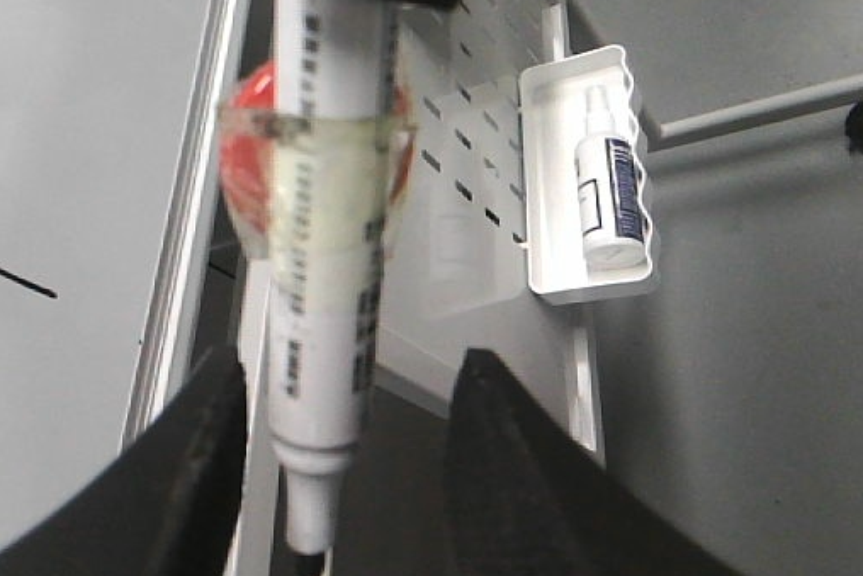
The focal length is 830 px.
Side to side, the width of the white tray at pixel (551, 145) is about 9cm.
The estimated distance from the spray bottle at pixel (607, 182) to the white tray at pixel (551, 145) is 7cm.
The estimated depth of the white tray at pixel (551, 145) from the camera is 65cm.
